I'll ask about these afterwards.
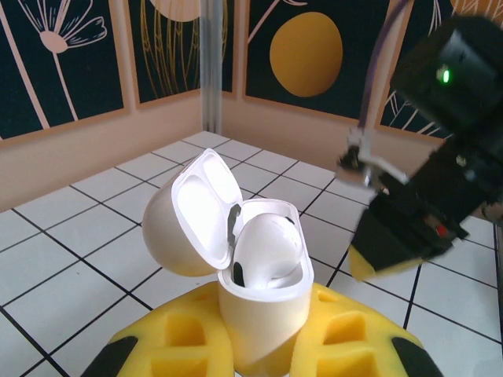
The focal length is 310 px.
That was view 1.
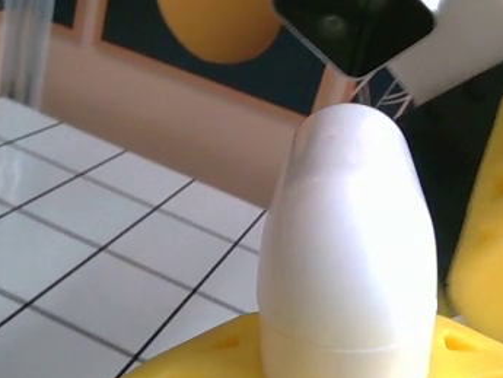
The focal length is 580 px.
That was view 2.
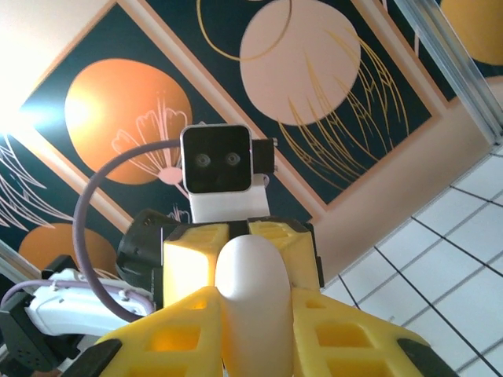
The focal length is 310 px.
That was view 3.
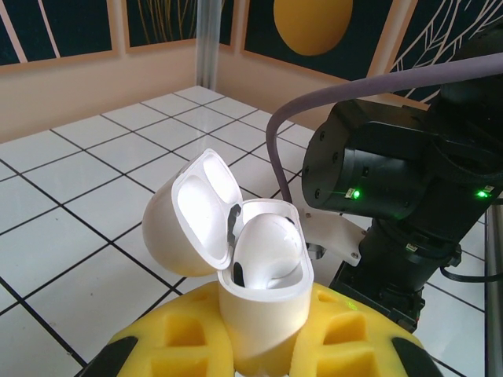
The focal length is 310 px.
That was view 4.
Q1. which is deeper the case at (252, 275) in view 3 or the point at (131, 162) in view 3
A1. the point at (131, 162) in view 3

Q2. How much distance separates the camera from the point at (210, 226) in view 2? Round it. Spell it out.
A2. sixty-six centimetres

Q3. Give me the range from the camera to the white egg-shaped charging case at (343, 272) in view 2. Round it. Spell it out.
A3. six centimetres

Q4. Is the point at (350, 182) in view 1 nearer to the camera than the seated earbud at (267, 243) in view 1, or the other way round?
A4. the seated earbud at (267, 243) in view 1

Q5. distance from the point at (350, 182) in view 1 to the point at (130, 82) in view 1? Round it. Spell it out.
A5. fifty-three centimetres

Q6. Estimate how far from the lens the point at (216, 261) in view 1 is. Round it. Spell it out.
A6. six centimetres

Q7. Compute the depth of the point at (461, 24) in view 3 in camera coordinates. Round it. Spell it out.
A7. fifty-nine centimetres

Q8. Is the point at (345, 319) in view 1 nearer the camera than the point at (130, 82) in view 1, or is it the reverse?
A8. the point at (345, 319) in view 1

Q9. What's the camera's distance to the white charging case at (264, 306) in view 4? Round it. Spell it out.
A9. six centimetres

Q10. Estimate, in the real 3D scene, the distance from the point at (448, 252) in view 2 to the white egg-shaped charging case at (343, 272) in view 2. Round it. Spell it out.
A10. thirteen centimetres

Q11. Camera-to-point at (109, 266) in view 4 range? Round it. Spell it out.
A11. thirty-four centimetres

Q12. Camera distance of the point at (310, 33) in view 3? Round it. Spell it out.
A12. sixty-three centimetres

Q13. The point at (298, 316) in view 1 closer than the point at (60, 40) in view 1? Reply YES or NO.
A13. YES

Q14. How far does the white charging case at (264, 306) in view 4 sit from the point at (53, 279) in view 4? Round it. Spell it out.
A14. thirty-four centimetres

